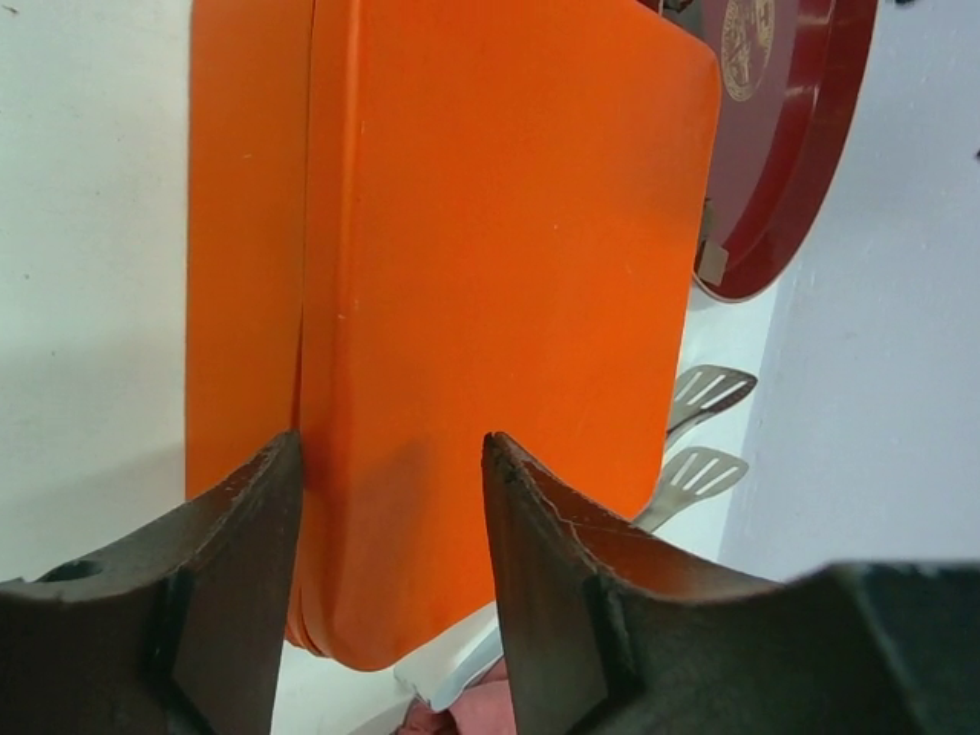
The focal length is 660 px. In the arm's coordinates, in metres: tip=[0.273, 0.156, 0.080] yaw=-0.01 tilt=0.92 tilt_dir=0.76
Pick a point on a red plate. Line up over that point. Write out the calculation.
Red plate: at (790, 45)
Where the gripper would land: (375, 437)
Offset right in the picture: about 0.395 m
Offset up in the picture: about 0.134 m
Picture right, in the arm's axes = (cos(yaw), sin(yaw)) = (cos(-0.01), sin(-0.01)) = (1.000, -0.010)
Picture up, in the arm's axes = (-sin(yaw), cos(yaw)) = (0.010, 1.000)
Move = offset right * picture right + offset up * picture up = 0.395 * (1.000, -0.010) + 0.134 * (0.010, 1.000) = (0.396, 0.130) m
New position = tip + move = (0.273, 0.156) + (0.396, 0.130) = (0.669, 0.286) m
Length of the move = sqrt(0.396^2 + 0.130^2) = 0.417 m
Lined up already (within 0.02 m)? 0.417 >= 0.02, so no
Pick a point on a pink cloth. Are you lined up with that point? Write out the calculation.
Pink cloth: at (484, 700)
Where the gripper would land: (375, 437)
Offset right in the picture: about 0.106 m
Offset up in the picture: about -0.177 m
Picture right, in the arm's axes = (cos(yaw), sin(yaw)) = (cos(-0.01), sin(-0.01)) = (1.000, -0.010)
Picture up, in the arm's axes = (-sin(yaw), cos(yaw)) = (0.010, 1.000)
Move = offset right * picture right + offset up * picture up = 0.106 * (1.000, -0.010) + (-0.177) * (0.010, 1.000) = (0.104, -0.178) m
New position = tip + move = (0.273, 0.156) + (0.104, -0.178) = (0.377, -0.022) m
Length of the move = sqrt(0.104^2 + (-0.178)^2) = 0.206 m
Lined up (within 0.02 m)? 0.206 >= 0.02, so no
